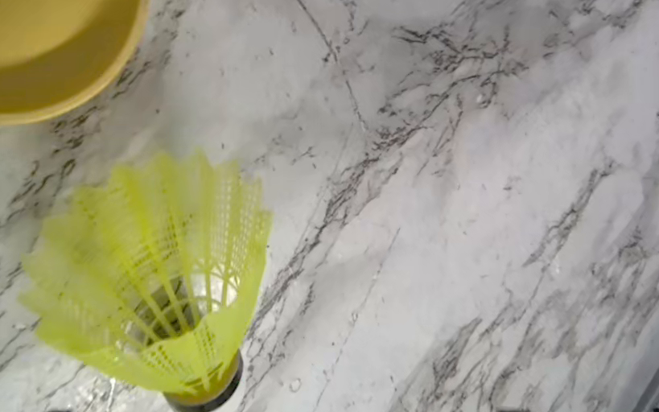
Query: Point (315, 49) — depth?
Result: about 18.9 centimeters
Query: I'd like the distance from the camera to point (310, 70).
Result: about 19.0 centimeters
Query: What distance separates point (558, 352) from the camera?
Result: about 36.5 centimeters
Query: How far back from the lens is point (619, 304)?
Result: about 40.9 centimeters
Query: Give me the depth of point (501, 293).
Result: about 30.7 centimeters
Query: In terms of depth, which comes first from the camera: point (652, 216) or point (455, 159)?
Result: point (455, 159)
